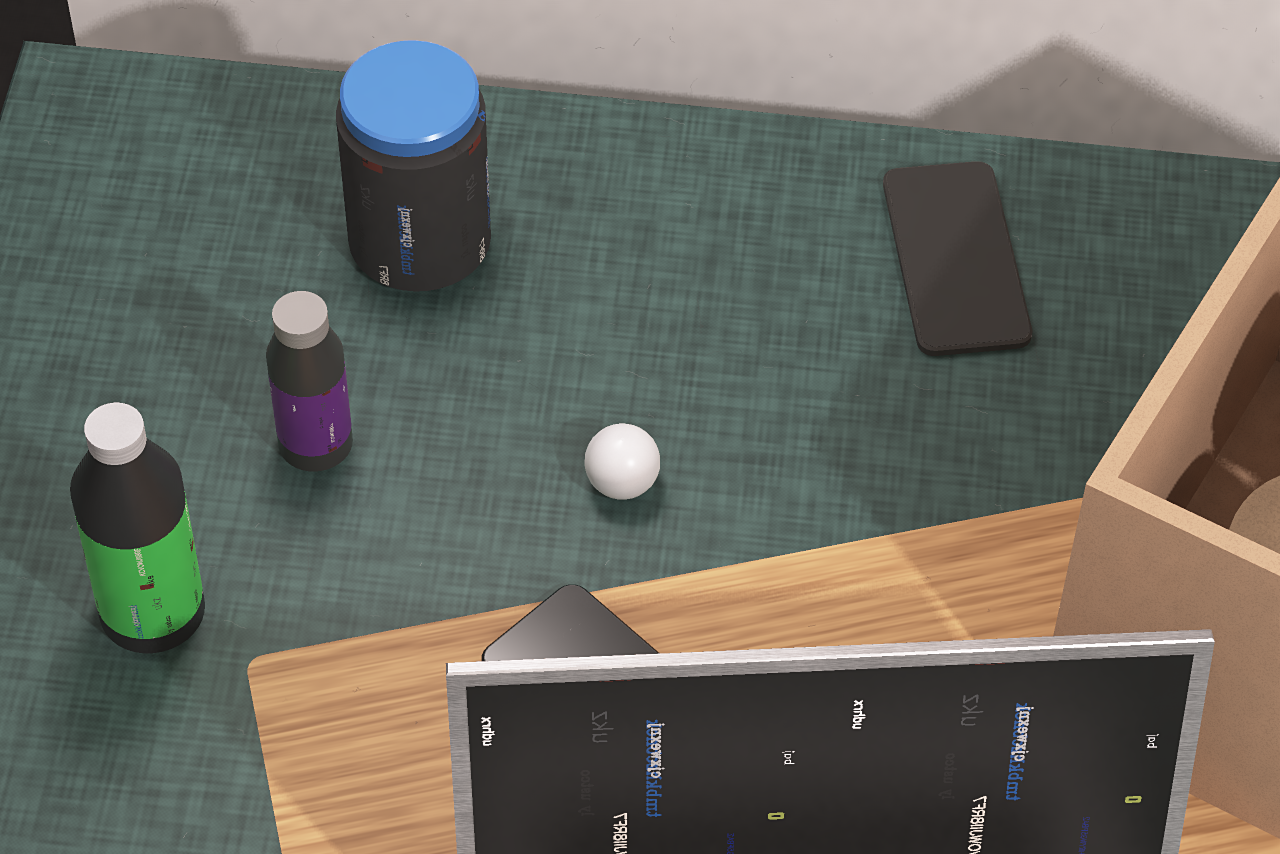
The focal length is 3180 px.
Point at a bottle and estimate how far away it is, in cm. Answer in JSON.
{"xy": [308, 384], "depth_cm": 175.0}
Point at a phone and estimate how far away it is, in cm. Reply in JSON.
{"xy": [956, 259], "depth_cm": 190.2}
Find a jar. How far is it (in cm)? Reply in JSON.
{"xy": [414, 165], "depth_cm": 179.7}
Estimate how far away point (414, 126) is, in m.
1.79
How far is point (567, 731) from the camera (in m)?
1.50
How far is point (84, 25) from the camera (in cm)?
216.8
